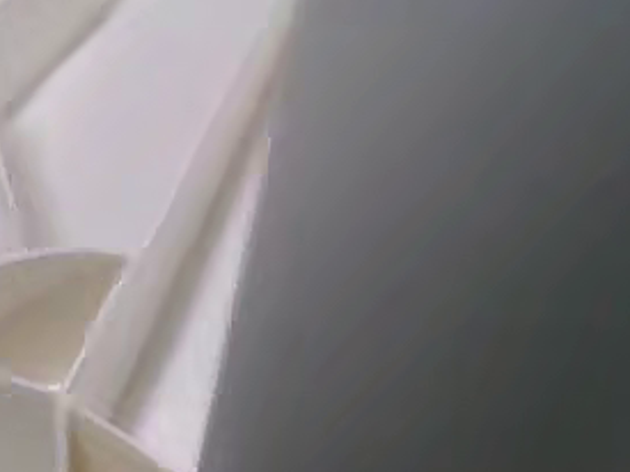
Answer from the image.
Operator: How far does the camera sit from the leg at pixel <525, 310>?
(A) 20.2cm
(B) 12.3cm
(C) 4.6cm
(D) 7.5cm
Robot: C
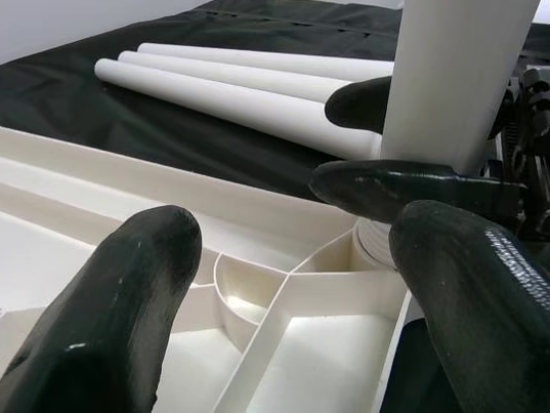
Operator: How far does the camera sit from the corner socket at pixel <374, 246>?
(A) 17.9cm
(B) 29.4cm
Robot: A
